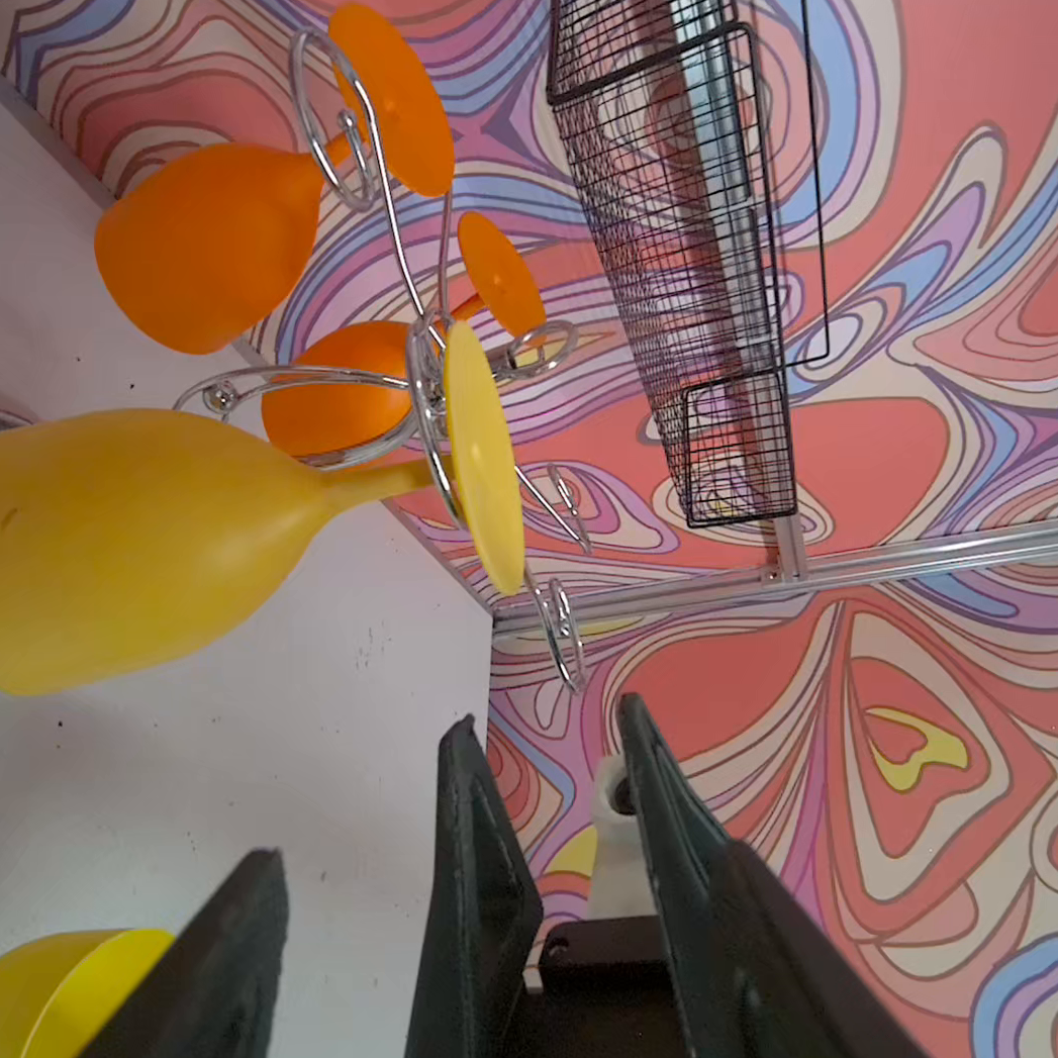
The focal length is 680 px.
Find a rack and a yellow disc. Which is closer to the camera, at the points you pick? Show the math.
Rack: pixel (714, 356), depth ≈ 63.6 cm
Yellow disc: pixel (498, 499), depth ≈ 19.3 cm
Depths: 19.3 < 63.6
Closer to the camera: yellow disc
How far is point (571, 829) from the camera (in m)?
0.92
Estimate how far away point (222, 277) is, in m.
0.33
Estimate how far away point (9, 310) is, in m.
0.45
